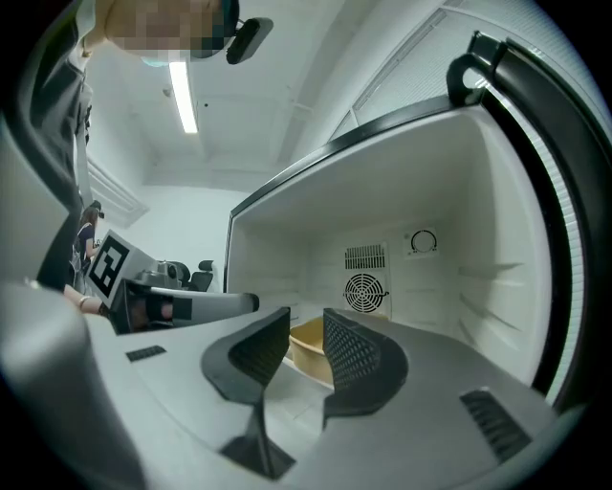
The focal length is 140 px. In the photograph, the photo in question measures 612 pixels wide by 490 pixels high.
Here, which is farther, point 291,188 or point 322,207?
point 322,207

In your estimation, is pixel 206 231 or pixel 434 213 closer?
pixel 434 213

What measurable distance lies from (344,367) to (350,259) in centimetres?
25.5

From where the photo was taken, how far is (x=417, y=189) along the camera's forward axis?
0.136m

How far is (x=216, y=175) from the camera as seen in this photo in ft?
7.986

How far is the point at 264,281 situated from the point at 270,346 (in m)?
0.250

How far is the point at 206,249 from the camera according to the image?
2118mm

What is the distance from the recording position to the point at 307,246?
0.409m

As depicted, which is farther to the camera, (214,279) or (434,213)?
(214,279)

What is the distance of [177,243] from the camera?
6.413 ft

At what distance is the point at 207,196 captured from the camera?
7.550 ft

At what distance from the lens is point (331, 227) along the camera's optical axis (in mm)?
298

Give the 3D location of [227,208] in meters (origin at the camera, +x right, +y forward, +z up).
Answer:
(-1.435, 2.388, 0.608)

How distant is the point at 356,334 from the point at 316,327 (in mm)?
165

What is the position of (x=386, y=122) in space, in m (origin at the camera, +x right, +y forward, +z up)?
(0.067, 0.091, 0.099)

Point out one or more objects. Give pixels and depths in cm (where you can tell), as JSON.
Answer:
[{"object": "container", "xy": [309, 342]}, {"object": "dial", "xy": [423, 241], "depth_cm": 22.2}]

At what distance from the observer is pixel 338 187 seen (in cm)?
15.7

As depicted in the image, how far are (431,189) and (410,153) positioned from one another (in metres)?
0.065
